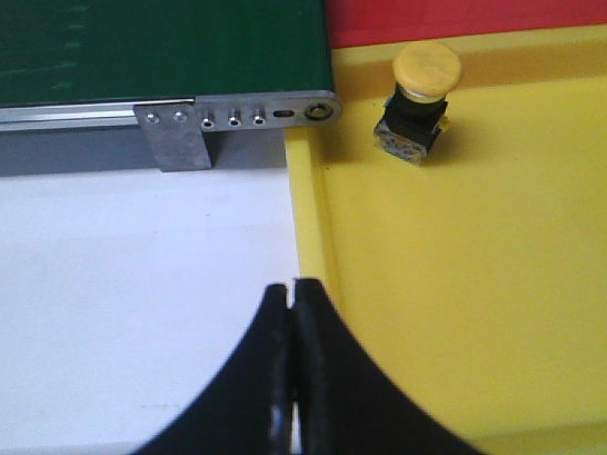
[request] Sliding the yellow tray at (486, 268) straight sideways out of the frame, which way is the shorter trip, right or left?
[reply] Right
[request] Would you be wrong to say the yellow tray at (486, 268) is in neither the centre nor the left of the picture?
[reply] No
